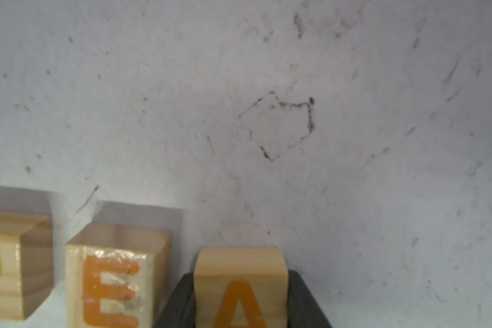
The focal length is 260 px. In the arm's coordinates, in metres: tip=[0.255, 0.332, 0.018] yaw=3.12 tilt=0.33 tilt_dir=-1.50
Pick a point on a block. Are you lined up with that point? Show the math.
Block: at (238, 305)
Going straight down, the gripper lands at: (239, 286)
Gap right in the picture ≈ 0.000 m
Gap up in the picture ≈ 0.002 m
Picture right, in the arm's axes = (cos(yaw), sin(yaw)) = (cos(3.12), sin(3.12)) = (-1.000, 0.022)
Picture up, in the arm's axes = (-sin(yaw), cos(yaw)) = (-0.022, -1.000)
Move = gap right × picture right + gap up × picture up = 0.000 × (-1.000, 0.022) + 0.002 × (-0.022, -1.000) = (0.000, -0.002) m
Goal = tip + move = (0.255, 0.332) + (0.000, -0.002) = (0.255, 0.330) m
Length of the move = √(0.000² + (-0.002)²) = 0.002 m
Lined up (within 0.02 m)? 0.002 < 0.02, so yes
